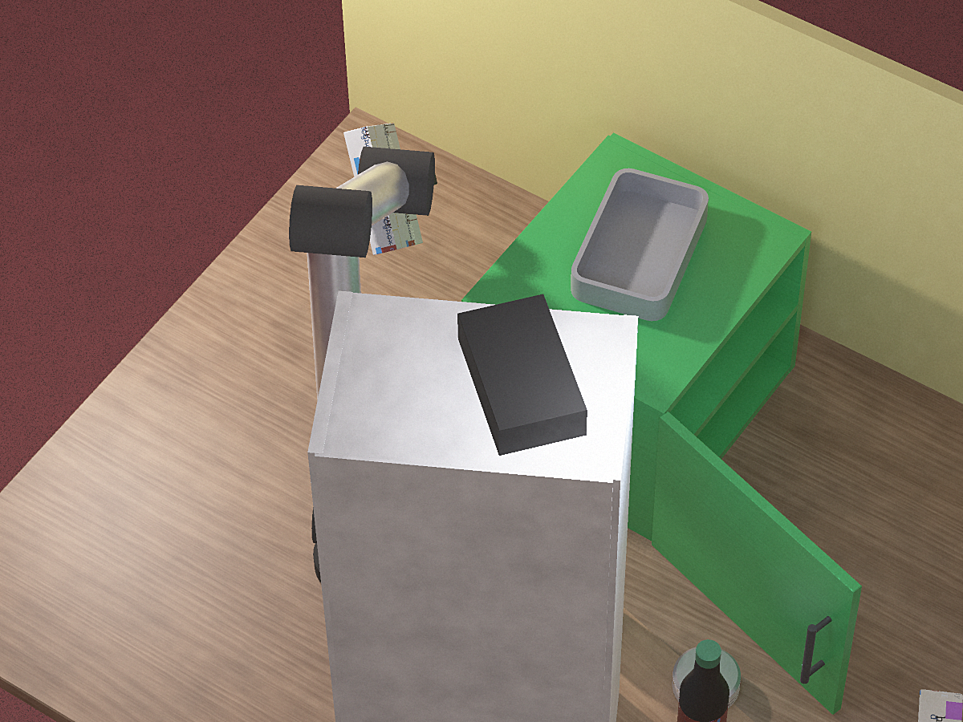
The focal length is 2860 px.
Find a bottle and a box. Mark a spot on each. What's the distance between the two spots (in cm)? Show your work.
Bottle: at (704, 687), depth ≈ 340.6 cm
Box: at (522, 375), depth ≈ 289.6 cm
Offset across the image ≈ 43.8 cm
Depth offset = 340.6 - 289.6 = 51.0 cm
Straight-line distance = √(offset across the image² + depth offset²) = √(43.8² + 51.0²) = 67.2 cm
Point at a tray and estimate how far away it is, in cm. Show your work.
Position in the image: (639, 244)
Edge pixels: (592, 223), (687, 264)
Apparent span = √((687 - 592)² + (264 - 223)²) = 103 px
Physical span ≈ 13.8 cm
Depth = focal length × physical span / apparent span = 2860 × 13.8 / 103 = 383.2 cm
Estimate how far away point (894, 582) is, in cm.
370.0
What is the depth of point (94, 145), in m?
5.148
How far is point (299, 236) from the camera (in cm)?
320.6
